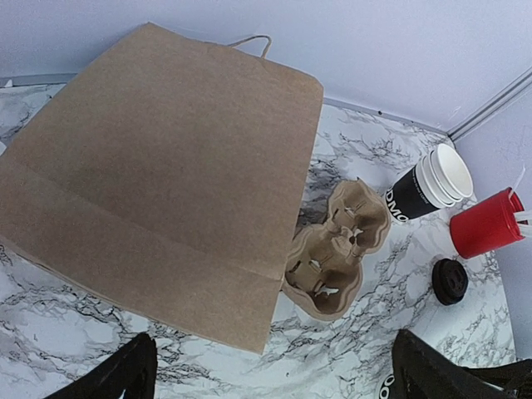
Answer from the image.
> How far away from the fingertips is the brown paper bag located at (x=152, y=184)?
Approximately 16.1cm.
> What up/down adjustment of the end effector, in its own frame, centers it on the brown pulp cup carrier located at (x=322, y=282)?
The gripper should go 15.1cm down.
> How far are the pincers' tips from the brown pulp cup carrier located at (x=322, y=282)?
Estimated at 27.2cm.
